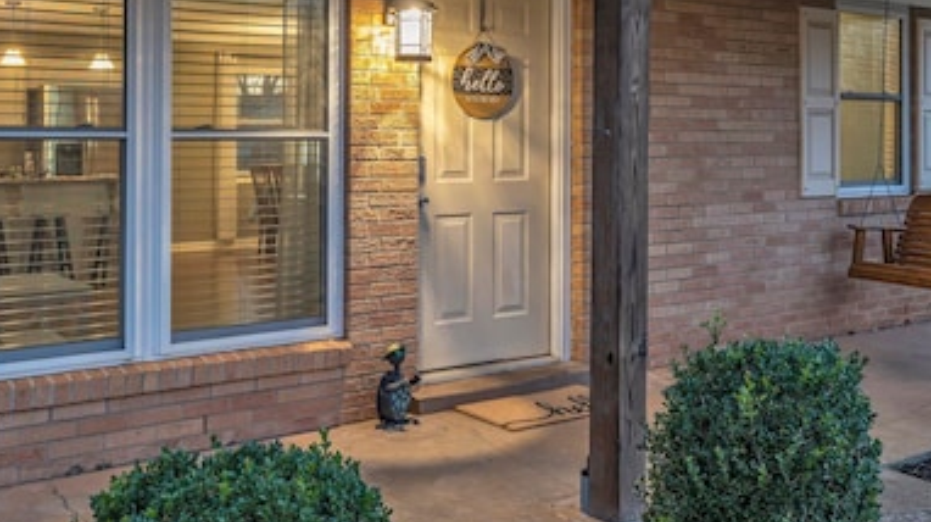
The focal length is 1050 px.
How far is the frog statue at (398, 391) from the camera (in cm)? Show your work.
Edge pixels: (401, 342), (394, 428)
Physical size ≈ 37.9 cm
Apparent size = √((401 - 394)² + (428 - 342)²) = 86 px
Distance = focal length × physical size / apparent size = 1050 × 37.9 / 86 = 462.7 cm
